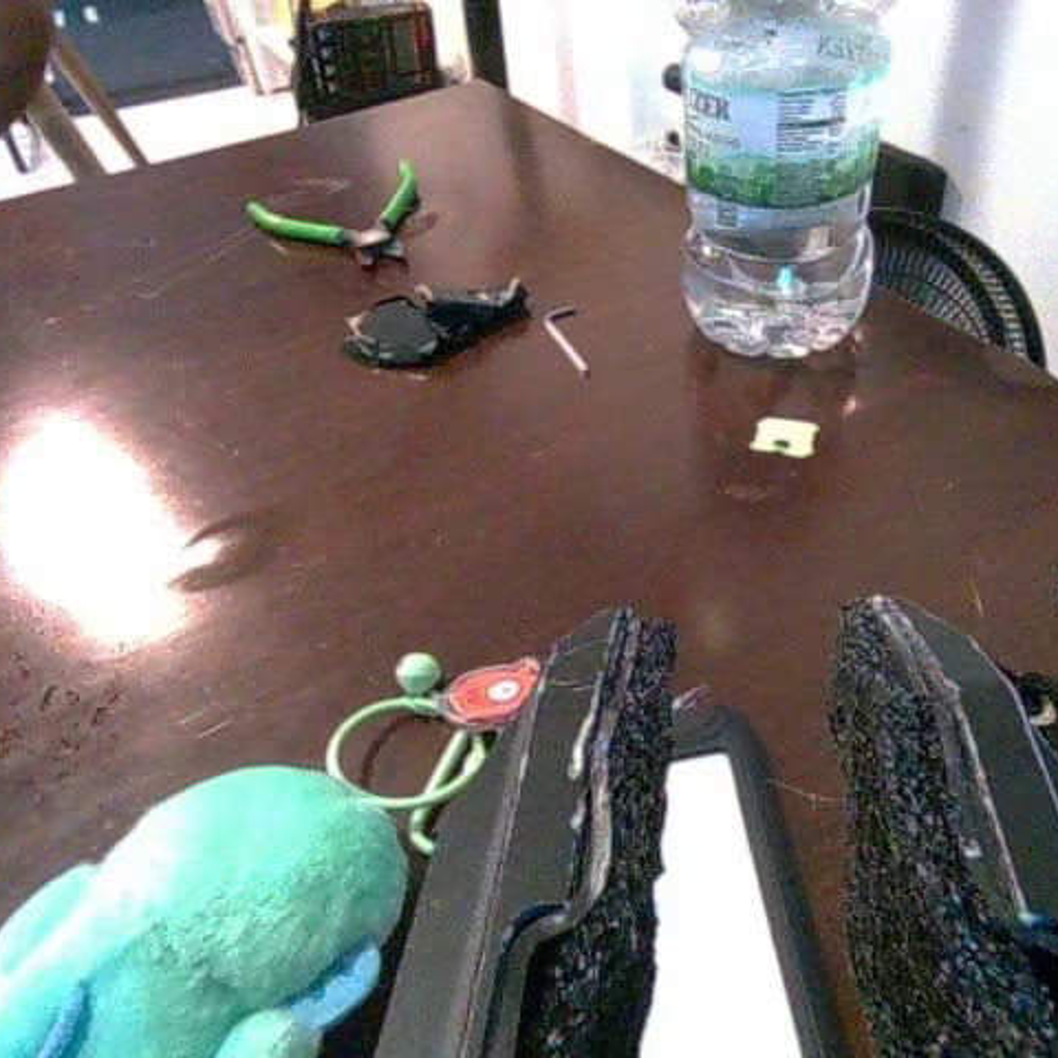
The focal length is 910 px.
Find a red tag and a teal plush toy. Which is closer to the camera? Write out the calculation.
Red tag: pixel (457, 706), depth ≈ 25.1 cm
Teal plush toy: pixel (184, 926), depth ≈ 16.5 cm
Depths: 16.5 < 25.1
Closer: teal plush toy
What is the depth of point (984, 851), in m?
0.067
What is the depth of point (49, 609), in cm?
29.1
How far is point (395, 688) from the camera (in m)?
0.262
